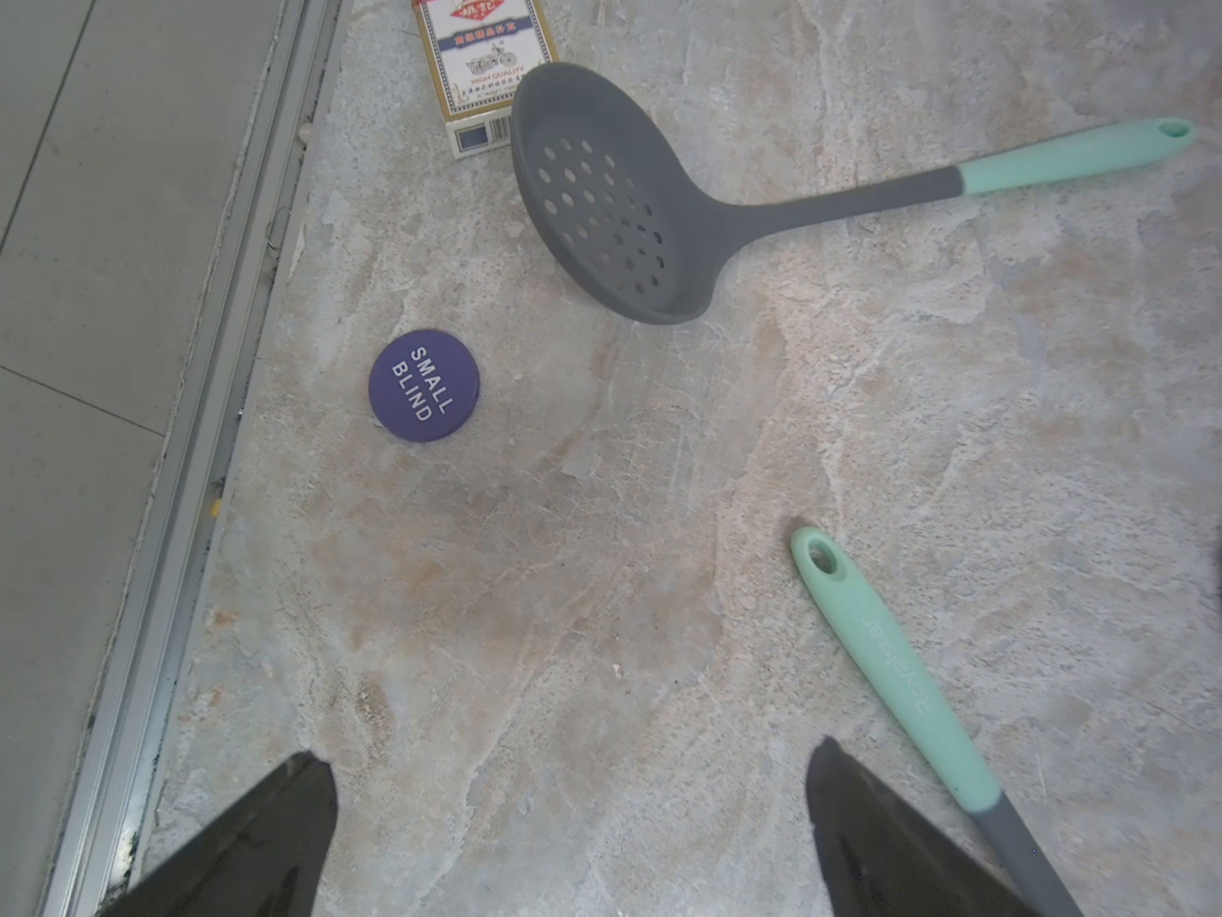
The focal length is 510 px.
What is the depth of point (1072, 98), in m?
0.246
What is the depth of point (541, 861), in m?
0.181
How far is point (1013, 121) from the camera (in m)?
0.244
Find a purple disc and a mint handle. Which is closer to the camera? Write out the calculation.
Purple disc: at (423, 374), depth ≈ 21.8 cm
Mint handle: at (856, 613), depth ≈ 18.5 cm
Comparison: 18.5 < 21.8
Closer: mint handle
